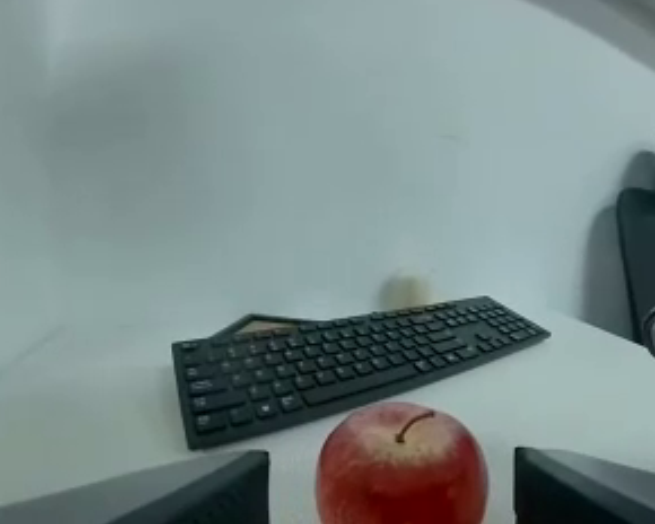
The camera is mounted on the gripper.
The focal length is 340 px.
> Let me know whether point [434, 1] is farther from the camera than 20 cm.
yes
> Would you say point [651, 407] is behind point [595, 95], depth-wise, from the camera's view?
no
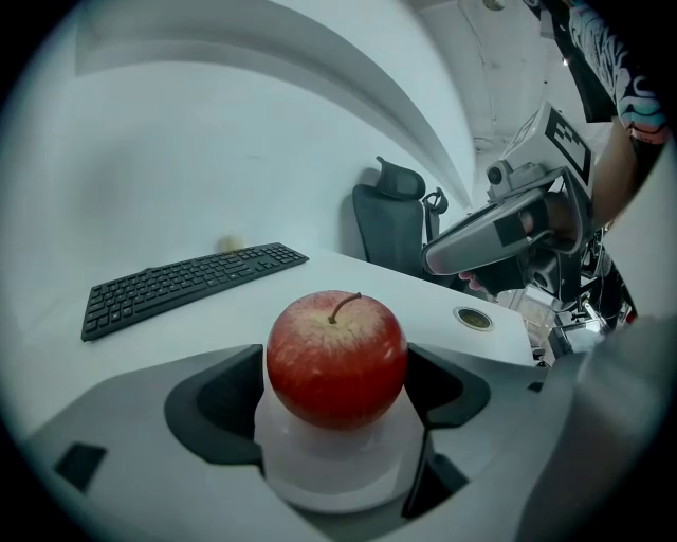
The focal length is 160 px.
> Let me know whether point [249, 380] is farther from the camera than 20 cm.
no
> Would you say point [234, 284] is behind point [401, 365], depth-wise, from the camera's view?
yes
